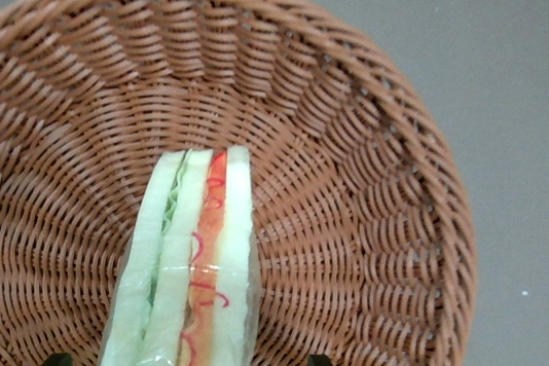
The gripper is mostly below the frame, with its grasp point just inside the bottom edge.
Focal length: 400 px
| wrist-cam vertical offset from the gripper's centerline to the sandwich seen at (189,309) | up: 28 millimeters |
